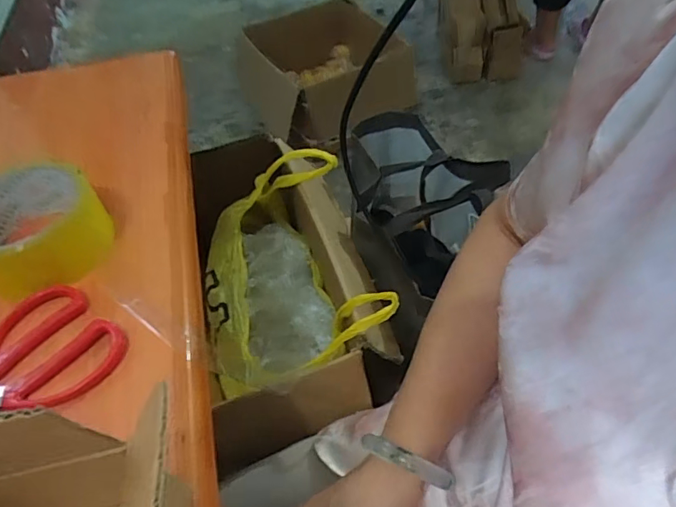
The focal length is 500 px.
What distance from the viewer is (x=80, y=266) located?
14.71 inches

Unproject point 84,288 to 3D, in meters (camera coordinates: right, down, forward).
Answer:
(-0.178, 0.025, 0.362)

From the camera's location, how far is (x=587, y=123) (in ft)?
0.78

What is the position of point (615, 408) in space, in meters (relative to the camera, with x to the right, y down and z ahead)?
(0.113, 0.063, 0.196)

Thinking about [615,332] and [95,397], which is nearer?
[615,332]

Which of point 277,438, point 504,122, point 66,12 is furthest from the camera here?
point 66,12

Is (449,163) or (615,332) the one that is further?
(449,163)

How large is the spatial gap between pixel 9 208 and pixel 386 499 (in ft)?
1.18

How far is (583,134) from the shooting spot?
24.2 centimetres

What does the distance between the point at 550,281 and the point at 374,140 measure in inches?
21.62

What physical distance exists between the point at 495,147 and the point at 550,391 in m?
1.34

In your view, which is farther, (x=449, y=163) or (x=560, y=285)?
(x=449, y=163)

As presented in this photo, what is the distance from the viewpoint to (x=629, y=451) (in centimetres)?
18.9

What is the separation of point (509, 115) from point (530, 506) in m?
1.49

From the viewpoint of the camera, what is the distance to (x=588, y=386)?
0.20 meters

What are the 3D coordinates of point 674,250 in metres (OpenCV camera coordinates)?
(0.130, -0.001, 0.185)

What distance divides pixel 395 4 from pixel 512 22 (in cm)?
65.8

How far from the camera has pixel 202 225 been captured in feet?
2.25

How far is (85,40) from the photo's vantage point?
2168 millimetres

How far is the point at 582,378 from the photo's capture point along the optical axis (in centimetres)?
20.8

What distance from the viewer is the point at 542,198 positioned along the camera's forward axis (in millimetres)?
284

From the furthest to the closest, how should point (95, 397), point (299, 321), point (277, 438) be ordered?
point (299, 321) → point (277, 438) → point (95, 397)

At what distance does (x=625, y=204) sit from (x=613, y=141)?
28 mm
